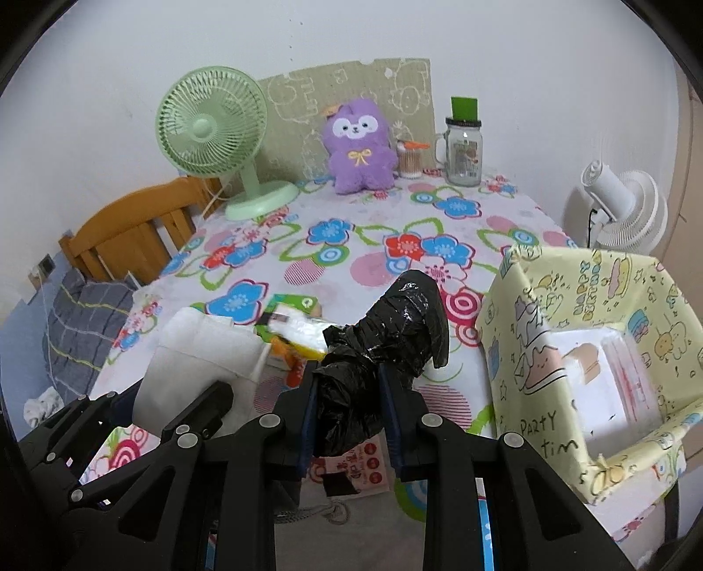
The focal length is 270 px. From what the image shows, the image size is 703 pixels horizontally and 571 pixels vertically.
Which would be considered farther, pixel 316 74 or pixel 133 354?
pixel 316 74

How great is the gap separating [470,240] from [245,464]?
0.364 meters

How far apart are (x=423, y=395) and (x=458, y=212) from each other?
0.322 meters

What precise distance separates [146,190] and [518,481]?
0.915 m

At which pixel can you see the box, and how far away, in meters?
(505,343), 0.153 meters

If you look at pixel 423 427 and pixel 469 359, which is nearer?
pixel 423 427

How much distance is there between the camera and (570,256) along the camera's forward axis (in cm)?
14.7

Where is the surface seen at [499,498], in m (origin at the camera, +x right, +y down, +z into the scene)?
(0.041, 0.053, 0.050)

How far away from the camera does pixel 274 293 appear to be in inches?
12.46

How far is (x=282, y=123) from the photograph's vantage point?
1.726 feet

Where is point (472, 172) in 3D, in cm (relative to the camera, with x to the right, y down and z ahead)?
(24.1, -25.3, 44.9)

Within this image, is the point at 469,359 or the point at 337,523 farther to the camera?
the point at 469,359

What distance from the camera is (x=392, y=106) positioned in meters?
0.492

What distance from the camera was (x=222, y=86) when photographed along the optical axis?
294 mm

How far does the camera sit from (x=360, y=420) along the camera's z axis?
0.358 feet

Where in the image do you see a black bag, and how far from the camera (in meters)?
(387,334), 0.121 meters

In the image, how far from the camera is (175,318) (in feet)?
0.485

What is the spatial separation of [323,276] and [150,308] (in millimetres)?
285

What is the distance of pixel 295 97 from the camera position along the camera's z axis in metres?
0.481
